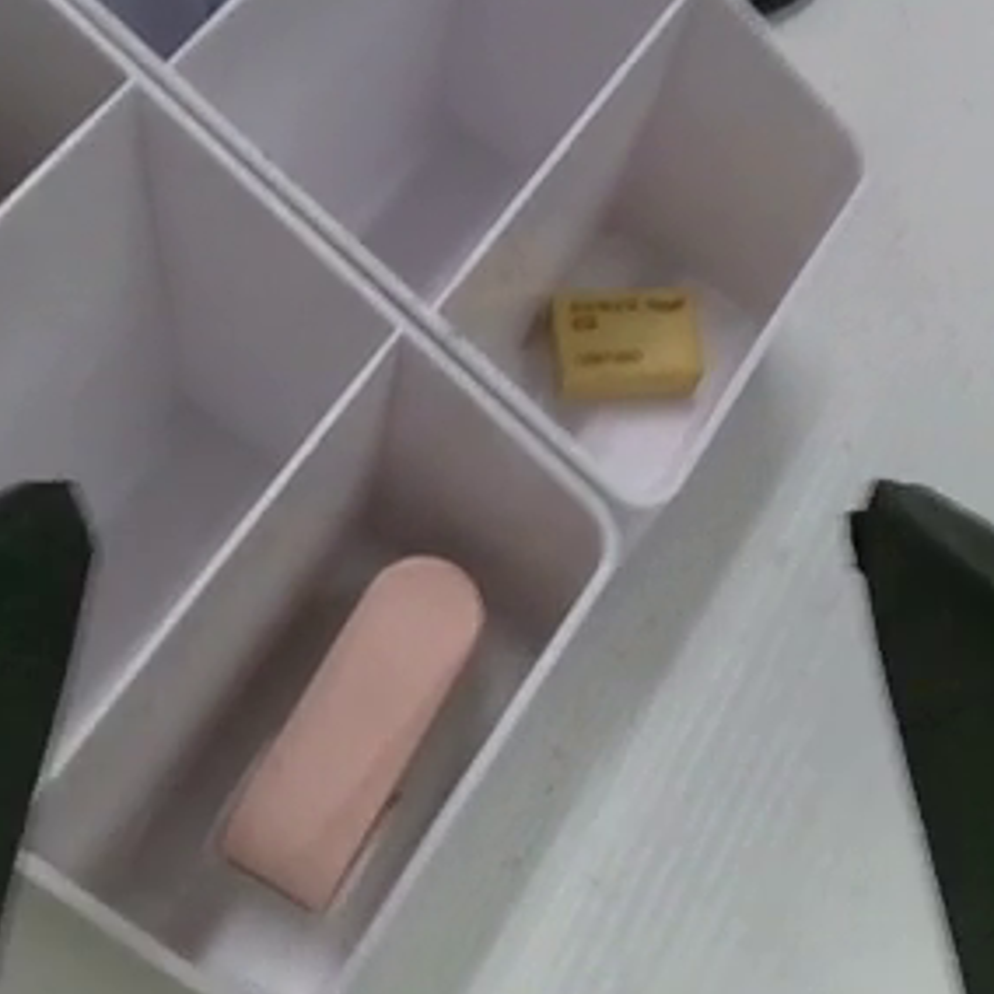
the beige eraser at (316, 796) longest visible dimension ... 2.4 in
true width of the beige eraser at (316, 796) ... 0.8 in
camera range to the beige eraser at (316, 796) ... 9.1 in
